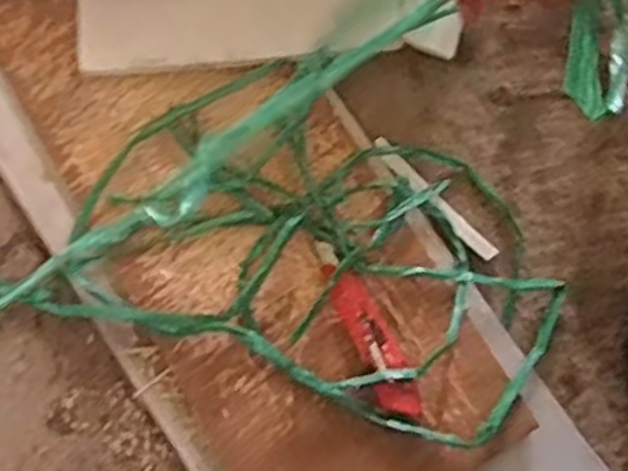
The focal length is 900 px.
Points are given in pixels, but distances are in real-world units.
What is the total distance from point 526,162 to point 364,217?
0.509ft

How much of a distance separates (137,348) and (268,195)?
0.535ft

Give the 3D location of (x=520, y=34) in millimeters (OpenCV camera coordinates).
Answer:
(178, -173, 762)

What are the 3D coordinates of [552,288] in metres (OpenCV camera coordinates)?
(0.192, 0.042, 0.728)

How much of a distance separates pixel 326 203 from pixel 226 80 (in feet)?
0.44

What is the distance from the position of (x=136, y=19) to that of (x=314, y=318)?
283 mm

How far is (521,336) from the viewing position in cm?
73.6

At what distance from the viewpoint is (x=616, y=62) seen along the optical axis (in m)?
0.74

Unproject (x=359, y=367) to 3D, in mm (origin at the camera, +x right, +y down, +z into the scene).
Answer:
(35, 102, 707)

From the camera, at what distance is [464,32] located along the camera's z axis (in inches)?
30.22

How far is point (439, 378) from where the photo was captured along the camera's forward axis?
0.71m

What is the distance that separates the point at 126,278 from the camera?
28.83 inches

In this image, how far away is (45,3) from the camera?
757mm

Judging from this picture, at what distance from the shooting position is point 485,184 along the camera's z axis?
761 millimetres

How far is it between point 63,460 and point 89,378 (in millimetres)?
67

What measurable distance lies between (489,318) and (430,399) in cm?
8.3

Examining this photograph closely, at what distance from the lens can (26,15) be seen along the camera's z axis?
0.76m

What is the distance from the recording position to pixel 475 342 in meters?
0.72
